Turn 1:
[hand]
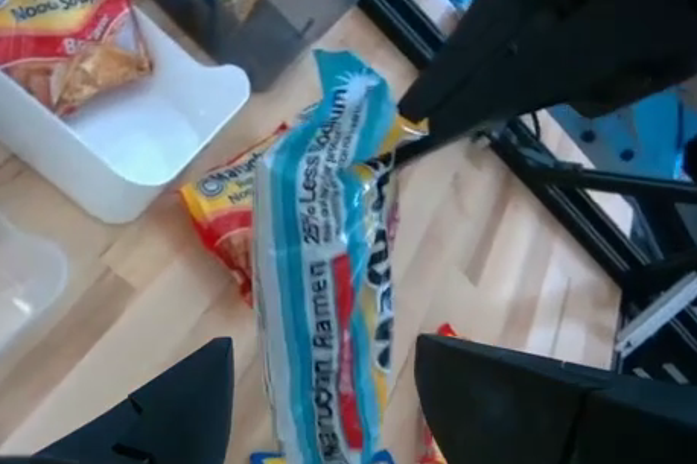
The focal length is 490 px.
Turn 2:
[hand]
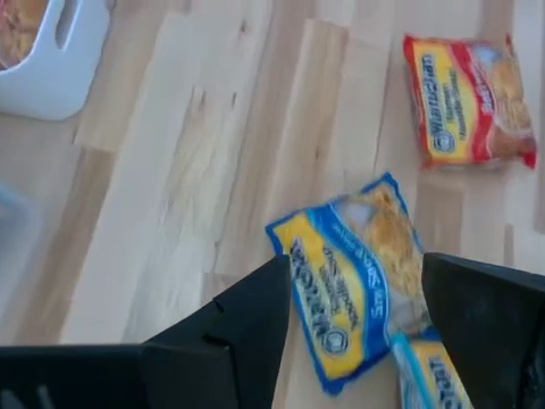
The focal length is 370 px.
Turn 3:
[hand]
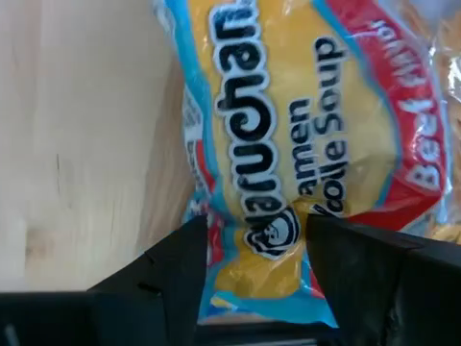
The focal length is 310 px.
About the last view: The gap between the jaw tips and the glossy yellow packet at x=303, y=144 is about 34 mm.
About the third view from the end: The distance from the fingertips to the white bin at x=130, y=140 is 330 mm.
